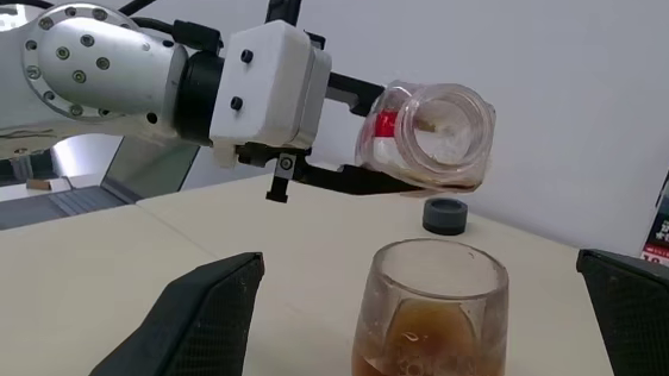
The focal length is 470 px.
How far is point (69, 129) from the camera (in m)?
0.224
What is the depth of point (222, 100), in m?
0.192
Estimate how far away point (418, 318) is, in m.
0.184
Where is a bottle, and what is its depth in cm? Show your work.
Pixel: (426, 133)
Edge pixels: (368, 118), (490, 148)
Size in pixels = √((490 - 368)² + (148 - 118)²) = 126 px
Physical size ≈ 5.6 cm
Depth = focal length · physical size / size in pixels = 470 · 5.6 / 126 = 20.9 cm
